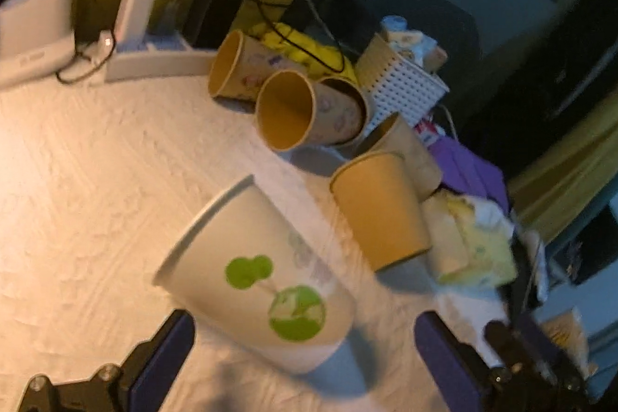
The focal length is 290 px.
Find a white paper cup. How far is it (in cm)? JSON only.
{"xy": [241, 268], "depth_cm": 10.6}
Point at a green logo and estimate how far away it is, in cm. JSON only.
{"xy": [298, 308], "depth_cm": 11.4}
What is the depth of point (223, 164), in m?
0.210
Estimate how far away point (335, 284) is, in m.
0.130
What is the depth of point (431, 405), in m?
0.182
